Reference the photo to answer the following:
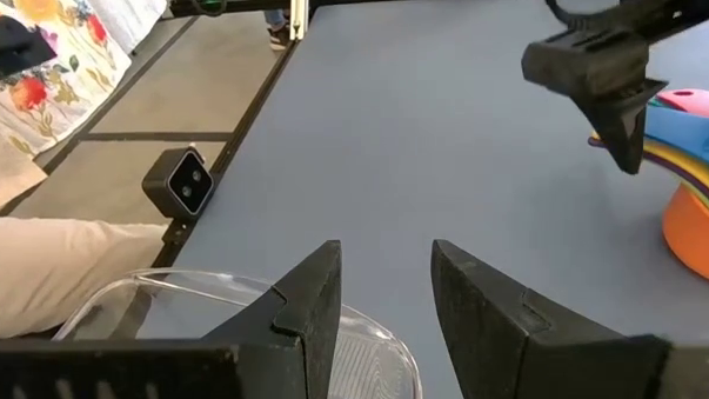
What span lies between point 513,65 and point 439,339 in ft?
1.115

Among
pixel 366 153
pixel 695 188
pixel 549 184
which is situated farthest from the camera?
pixel 366 153

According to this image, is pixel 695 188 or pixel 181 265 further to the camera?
pixel 181 265

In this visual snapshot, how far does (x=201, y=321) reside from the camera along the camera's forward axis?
0.902 ft

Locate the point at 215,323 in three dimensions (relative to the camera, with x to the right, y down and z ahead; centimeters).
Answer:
(-9.7, 8.7, 27.3)

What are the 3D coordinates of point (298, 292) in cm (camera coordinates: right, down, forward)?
(-1.1, 1.8, 7.5)

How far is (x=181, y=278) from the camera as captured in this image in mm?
305

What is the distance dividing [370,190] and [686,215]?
0.217m

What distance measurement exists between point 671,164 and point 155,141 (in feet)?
8.077

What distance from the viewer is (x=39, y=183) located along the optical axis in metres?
2.309

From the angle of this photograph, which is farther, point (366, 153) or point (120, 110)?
point (120, 110)

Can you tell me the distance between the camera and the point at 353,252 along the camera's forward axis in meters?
0.296

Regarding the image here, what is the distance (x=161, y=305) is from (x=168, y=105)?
2578mm

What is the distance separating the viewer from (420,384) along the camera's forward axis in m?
0.223

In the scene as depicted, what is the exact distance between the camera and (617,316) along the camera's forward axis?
0.750 feet

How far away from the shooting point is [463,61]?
0.462 m

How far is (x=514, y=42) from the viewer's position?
1.556 ft

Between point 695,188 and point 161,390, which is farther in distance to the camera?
point 695,188

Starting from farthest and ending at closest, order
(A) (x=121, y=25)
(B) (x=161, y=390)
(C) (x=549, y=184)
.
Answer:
(A) (x=121, y=25), (C) (x=549, y=184), (B) (x=161, y=390)

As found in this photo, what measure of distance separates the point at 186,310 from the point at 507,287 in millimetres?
264

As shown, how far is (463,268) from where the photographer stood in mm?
87

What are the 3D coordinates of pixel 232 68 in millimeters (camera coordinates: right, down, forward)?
(-846, -903, 2706)

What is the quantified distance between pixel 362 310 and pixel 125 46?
154.89 inches
